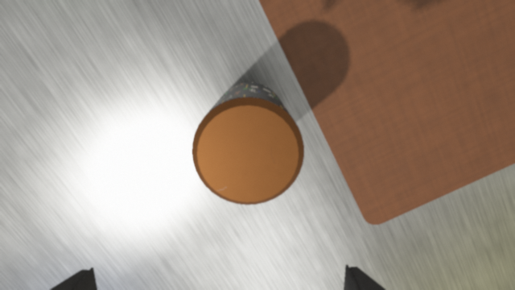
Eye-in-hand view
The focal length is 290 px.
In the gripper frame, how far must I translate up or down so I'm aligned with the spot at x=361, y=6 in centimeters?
Up 10.4 centimeters
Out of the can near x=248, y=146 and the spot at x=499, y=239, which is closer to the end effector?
The can near x=248, y=146
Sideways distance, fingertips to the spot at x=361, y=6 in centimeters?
Right 10.3 centimeters
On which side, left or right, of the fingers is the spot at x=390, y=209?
Right
